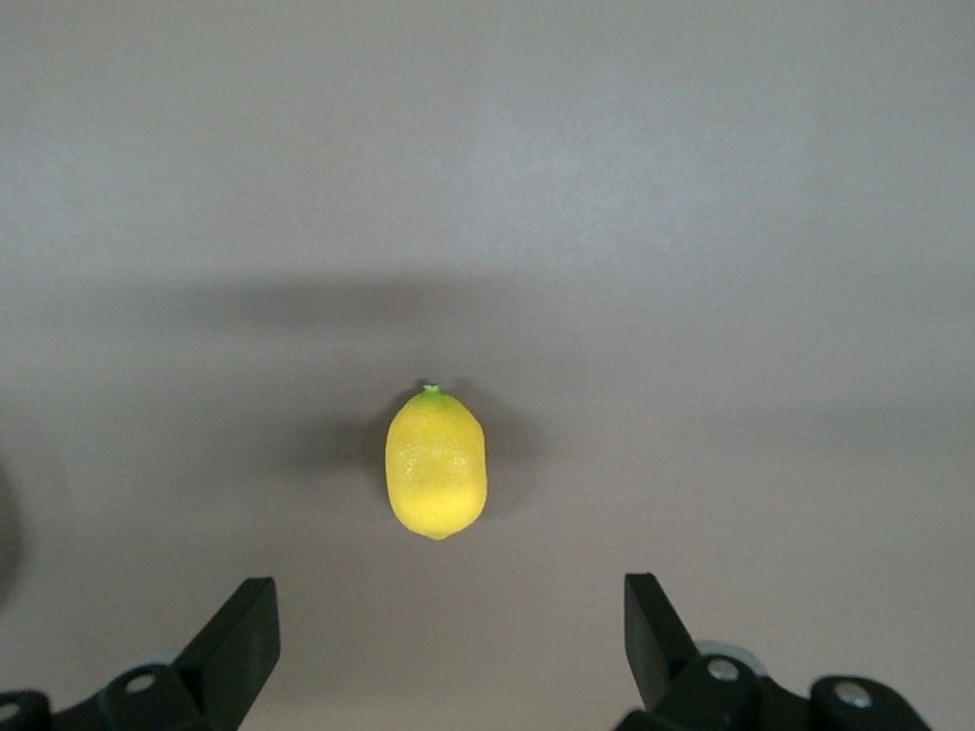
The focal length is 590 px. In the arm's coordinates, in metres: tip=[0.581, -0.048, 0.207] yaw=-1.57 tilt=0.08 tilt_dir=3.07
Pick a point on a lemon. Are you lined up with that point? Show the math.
Lemon: pixel (434, 440)
Going straight down, the gripper lands at: (472, 395)
Error right in the picture ≈ -0.020 m
Error up in the picture ≈ -0.013 m
Picture right, in the arm's axes = (cos(yaw), sin(yaw)) = (cos(-1.57), sin(-1.57)) = (0.001, -1.000)
Picture up, in the arm's axes = (-sin(yaw), cos(yaw)) = (1.000, 0.001)
Move = error right × picture right + error up × picture up = -0.020 × (0.001, -1.000) + (-0.013) × (1.000, 0.001) = (-0.013, 0.020) m
Goal = tip + move = (0.581, -0.048) + (-0.013, 0.020) = (0.568, -0.028) m
Length of the move = √((-0.013)² + 0.020²) = 0.024 m
Lined up (within 0.02 m)? 0.024 ≥ 0.02, so no
